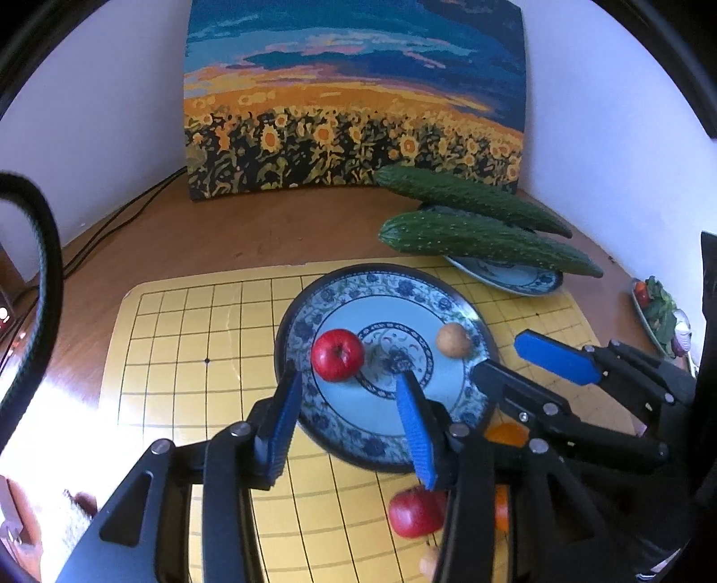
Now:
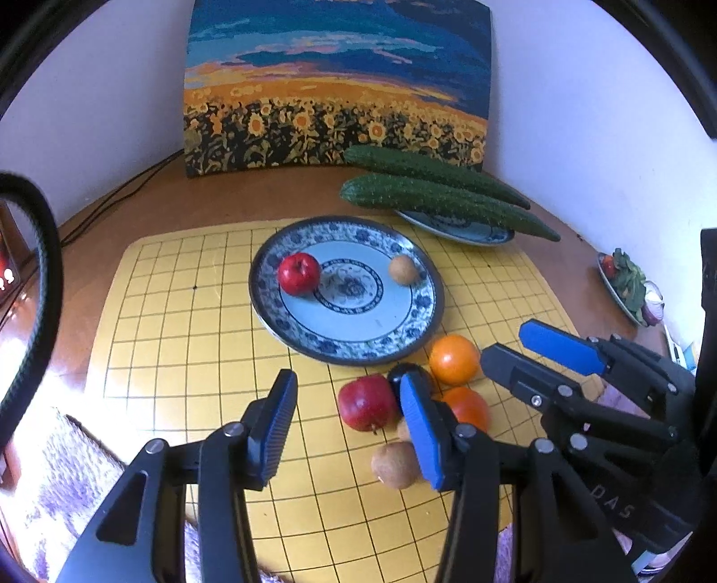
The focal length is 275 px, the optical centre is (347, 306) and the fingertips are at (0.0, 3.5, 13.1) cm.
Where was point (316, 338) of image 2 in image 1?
[360, 436]
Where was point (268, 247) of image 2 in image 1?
[295, 311]
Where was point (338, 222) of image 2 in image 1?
[377, 272]
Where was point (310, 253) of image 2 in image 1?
[349, 325]
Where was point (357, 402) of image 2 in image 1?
[411, 514]
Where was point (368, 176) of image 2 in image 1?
[413, 214]
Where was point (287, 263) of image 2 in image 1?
[323, 344]
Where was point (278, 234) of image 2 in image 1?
[306, 292]
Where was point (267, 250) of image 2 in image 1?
[293, 316]
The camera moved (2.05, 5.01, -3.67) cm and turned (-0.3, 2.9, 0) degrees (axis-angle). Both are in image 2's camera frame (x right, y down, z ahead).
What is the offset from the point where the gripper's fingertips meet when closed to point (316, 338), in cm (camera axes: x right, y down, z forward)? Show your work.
Same point in image 1: (360, 436)
Lens distortion: too large to triangulate
Depth by eye: about 17.7 cm
Right of the camera = (x - centre x) * depth / focal length = (316 - 347) * 17.7 / 275 = -2.0 cm
Down from the camera = (y - centre y) * depth / focal length = (338 - 306) * 17.7 / 275 = 2.1 cm
From the fingertips = (right, down, depth) - fingertips = (-2.0, 2.1, 17.7) - (0.0, 3.5, 13.1) = (-2.0, -1.4, 4.6) cm
Is that point where the fingertips would close? no
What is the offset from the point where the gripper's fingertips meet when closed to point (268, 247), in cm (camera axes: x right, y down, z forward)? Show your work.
Same point in image 1: (295, 311)
Lens distortion: small
Corrected for the turn = (295, 311) rotated by (0.3, -2.9, 0) degrees = (280, 310)
Shift in y = 310 - 247 = 63 px
Pixels from centre = 310 - 306 = 4 px
Depth = (focal length * move down - pixels from centre * move ahead) / shift = (275 * 5.01 - 4 * (-3.67)) / 63 = (1377.75 - (-14.68)) / 63 = 1392.43 / 63 = 22.1 cm
Right of the camera: about -6.6 cm
Down from the camera: about -4.9 cm
From the fingertips = (right, down, depth) - fingertips = (-6.6, -4.9, 22.1) - (0.0, 3.5, 13.1) = (-6.6, -8.4, 9.0) cm
Is that point where the fingertips would close? no
